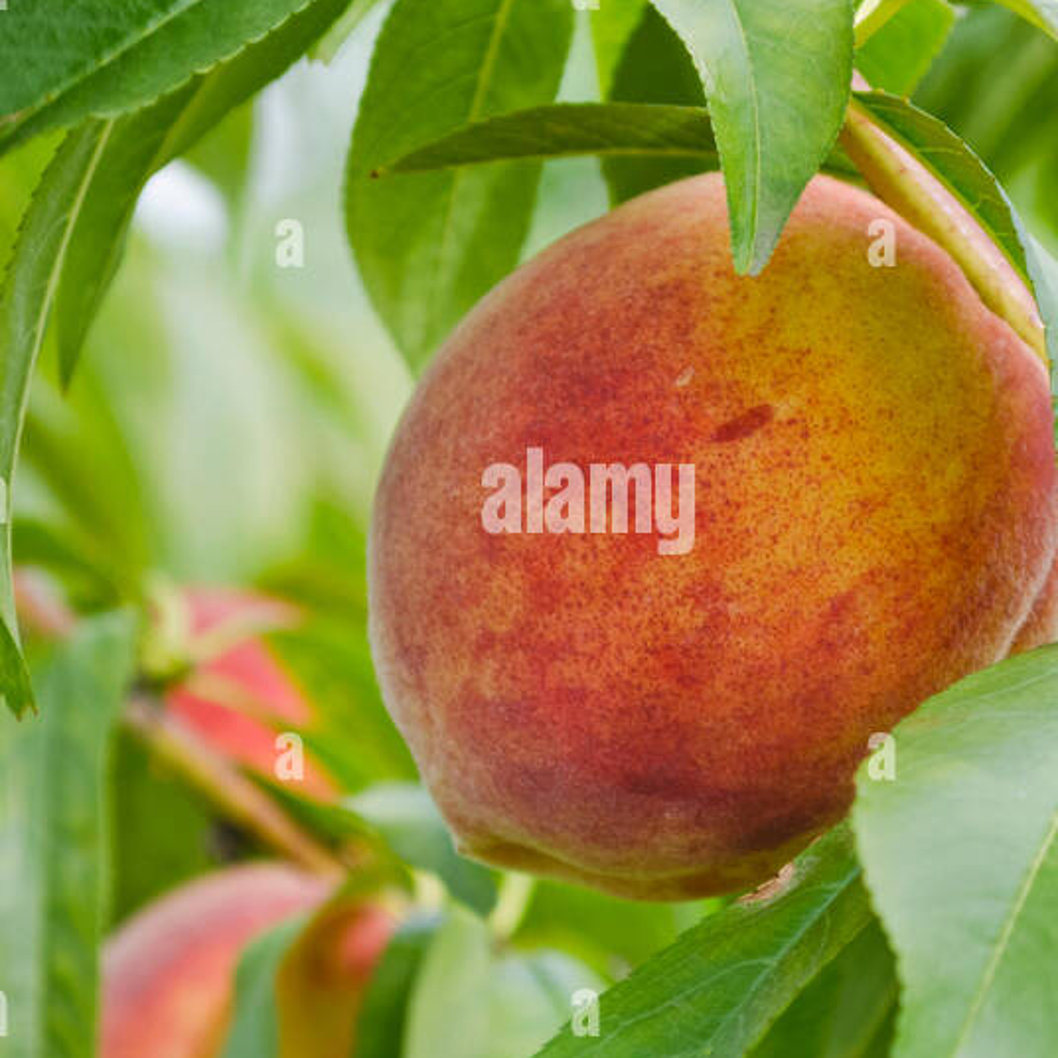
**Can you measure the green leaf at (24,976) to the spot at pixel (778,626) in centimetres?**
roughly 12.7 cm

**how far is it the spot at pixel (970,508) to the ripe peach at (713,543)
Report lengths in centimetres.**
roughly 2.5 cm

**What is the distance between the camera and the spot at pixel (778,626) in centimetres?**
roughly 33.3 cm

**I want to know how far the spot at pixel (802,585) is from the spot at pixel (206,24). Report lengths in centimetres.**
roughly 7.3 cm

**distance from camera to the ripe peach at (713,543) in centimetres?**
roughly 33.2 cm

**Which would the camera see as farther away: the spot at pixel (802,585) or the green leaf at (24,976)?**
the green leaf at (24,976)

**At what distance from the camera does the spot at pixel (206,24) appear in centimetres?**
roughly 32.2 cm

